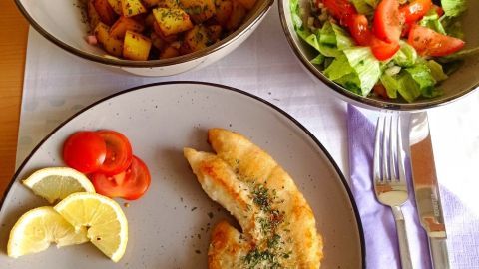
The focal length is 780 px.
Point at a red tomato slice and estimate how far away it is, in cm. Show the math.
Position in the image: (124, 181)
Edges: (95, 188), (150, 176)
Size in the image = √((150 - 95)² + (188 - 176)²) = 56 px
Physical size ≈ 4.0 cm
Depth = focal length × physical size / size in the image = 780 × 4.0 / 56 = 55.7 cm
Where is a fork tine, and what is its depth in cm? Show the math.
Position in the image: (378, 149)
Edges: (376, 180), (380, 116)
Size in the image = √((380 - 376)² + (180 - 116)²) = 64 px
Physical size ≈ 4.7 cm
Depth = focal length × physical size / size in the image = 780 × 4.7 / 64 = 57.3 cm
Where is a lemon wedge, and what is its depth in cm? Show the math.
Position in the image: (42, 232)
Edges: (9, 238), (84, 228)
Size in the image = √((84 - 9)² + (238 - 228)²) = 76 px
Physical size ≈ 5.2 cm
Depth = focal length × physical size / size in the image = 780 × 5.2 / 76 = 53.4 cm
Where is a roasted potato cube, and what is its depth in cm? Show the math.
Position in the image: (172, 20)
Edges: (153, 14), (192, 26)
Size in the image = √((192 - 153)² + (26 - 14)²) = 41 px
Physical size ≈ 2.9 cm
Depth = focal length × physical size / size in the image = 780 × 2.9 / 41 = 55.2 cm
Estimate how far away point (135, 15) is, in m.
0.579
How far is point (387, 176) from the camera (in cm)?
56.7
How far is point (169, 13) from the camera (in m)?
0.565
